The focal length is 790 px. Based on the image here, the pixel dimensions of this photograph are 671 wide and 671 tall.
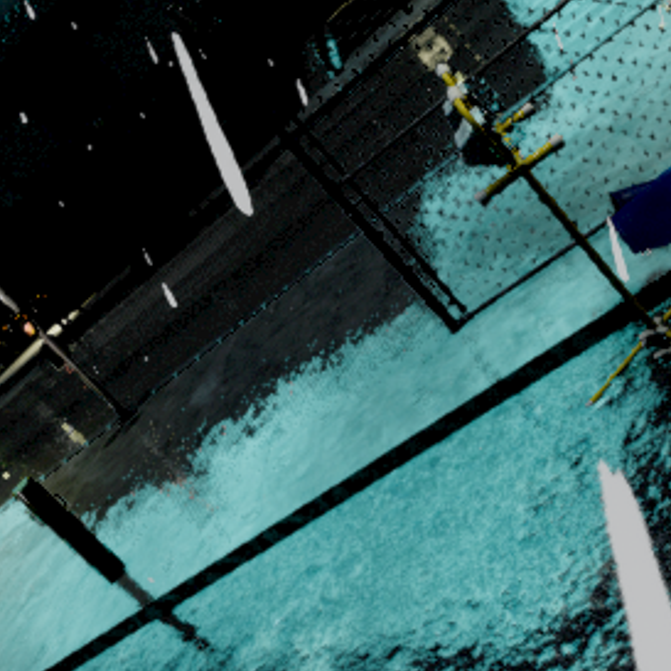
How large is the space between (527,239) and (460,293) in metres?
0.67

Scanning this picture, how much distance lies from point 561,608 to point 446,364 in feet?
7.57

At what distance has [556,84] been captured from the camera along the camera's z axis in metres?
8.93

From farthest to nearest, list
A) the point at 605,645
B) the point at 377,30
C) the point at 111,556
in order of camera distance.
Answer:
the point at 377,30 > the point at 111,556 > the point at 605,645

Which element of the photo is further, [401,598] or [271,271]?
[271,271]

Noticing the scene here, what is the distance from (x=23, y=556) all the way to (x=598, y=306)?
7739 millimetres

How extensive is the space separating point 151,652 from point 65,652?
1161 millimetres

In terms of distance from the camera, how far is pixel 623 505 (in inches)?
15.7

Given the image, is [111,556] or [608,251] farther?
[111,556]

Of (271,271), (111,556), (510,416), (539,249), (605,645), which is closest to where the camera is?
(605,645)

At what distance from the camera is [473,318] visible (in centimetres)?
600

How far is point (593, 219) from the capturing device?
5868 mm

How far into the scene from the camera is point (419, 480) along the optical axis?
519 centimetres

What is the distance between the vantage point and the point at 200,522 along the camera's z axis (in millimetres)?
6687

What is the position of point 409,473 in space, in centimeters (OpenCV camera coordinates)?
(45, 87, 534)

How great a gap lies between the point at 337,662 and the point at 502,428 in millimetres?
1650

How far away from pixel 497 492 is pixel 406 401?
131 centimetres

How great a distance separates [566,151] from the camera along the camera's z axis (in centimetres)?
723

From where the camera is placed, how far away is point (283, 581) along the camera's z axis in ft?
17.7

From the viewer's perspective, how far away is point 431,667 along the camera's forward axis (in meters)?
3.95

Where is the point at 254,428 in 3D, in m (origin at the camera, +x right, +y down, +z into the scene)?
(-0.79, 0.84, 7.44)

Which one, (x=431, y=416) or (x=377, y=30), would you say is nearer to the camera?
(x=431, y=416)

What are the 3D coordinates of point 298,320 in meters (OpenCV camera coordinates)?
(-0.46, -0.20, 9.03)
